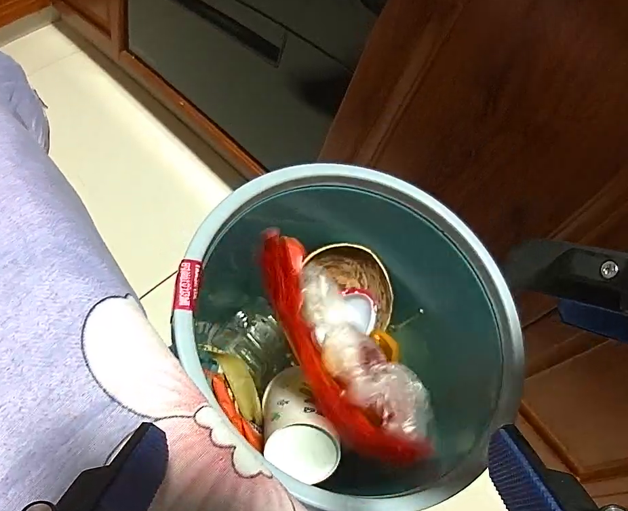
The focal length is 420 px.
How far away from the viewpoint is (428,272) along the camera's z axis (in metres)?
0.34

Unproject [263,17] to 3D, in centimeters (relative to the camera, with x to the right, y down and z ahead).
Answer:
(-7.2, -33.9, 51.9)

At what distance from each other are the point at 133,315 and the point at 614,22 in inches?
15.90

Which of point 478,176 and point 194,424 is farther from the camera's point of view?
point 478,176

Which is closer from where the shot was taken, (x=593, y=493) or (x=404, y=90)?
(x=404, y=90)

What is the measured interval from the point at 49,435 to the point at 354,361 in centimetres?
22.2

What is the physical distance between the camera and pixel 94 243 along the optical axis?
0.17 m

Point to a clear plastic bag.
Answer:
(391, 391)

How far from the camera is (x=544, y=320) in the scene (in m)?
0.46

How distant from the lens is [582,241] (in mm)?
378

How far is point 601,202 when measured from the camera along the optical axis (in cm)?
34.1

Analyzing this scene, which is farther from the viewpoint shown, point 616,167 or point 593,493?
point 593,493

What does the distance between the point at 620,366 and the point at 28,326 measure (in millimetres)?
576

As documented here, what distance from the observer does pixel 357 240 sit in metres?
0.36

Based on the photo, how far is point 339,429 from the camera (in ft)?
0.88

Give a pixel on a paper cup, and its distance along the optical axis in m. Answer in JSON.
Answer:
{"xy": [299, 425], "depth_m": 0.265}

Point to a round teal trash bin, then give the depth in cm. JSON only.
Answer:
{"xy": [500, 310], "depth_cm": 28.5}

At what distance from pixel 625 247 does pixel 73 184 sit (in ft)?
2.98

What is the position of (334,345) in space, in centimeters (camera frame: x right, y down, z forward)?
(1.5, 6.6, 30.3)

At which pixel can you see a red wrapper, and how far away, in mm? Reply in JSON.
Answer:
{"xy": [337, 365], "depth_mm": 295}

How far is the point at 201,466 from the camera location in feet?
0.42
